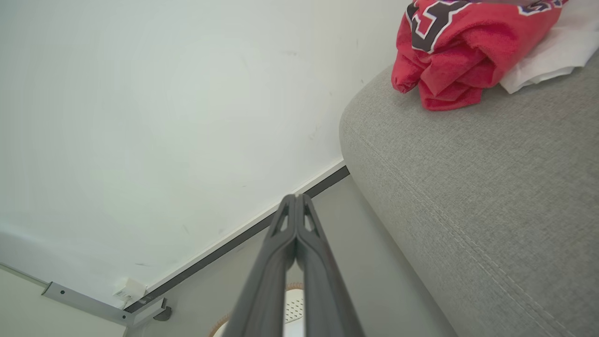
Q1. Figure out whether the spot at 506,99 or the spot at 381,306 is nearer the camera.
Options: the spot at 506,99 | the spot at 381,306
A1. the spot at 506,99

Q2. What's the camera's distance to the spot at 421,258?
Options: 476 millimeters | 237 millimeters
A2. 237 millimeters

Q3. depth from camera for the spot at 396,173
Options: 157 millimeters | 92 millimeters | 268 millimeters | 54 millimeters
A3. 268 millimeters

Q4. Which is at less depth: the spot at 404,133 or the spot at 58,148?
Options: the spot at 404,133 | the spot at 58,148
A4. the spot at 404,133

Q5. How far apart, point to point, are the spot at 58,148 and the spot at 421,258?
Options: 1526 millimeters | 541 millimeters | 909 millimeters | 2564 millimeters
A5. 909 millimeters

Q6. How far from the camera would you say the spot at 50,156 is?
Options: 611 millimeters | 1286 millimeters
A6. 611 millimeters

